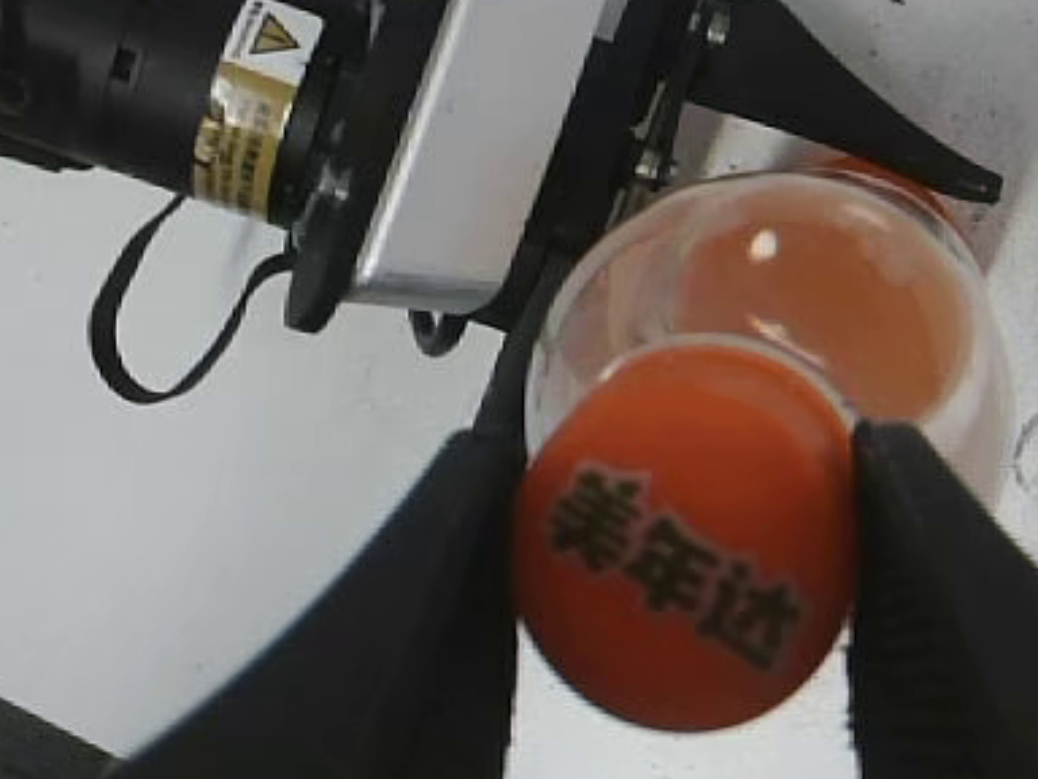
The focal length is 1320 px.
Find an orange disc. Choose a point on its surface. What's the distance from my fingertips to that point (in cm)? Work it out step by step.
Where the fingertips would meet: at (687, 538), depth ~ 12.1 cm
Orange disc: at (685, 526), depth ~ 10.8 cm
Ahead = object depth - fingertip depth = 10.8 - 12.1 = -1.3 cm
Right of the fingertips ~ 0.0 cm
Down from the fingertips ~ -0.4 cm
Straight-line distance = sqrt(ahead**2 + right**2 + down**2) = sqrt((-1.3)**2 + 0.0**2 + (-0.4)**2) = 1.4 cm
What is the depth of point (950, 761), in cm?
8.2
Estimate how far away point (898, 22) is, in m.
0.330
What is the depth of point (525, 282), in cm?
26.1
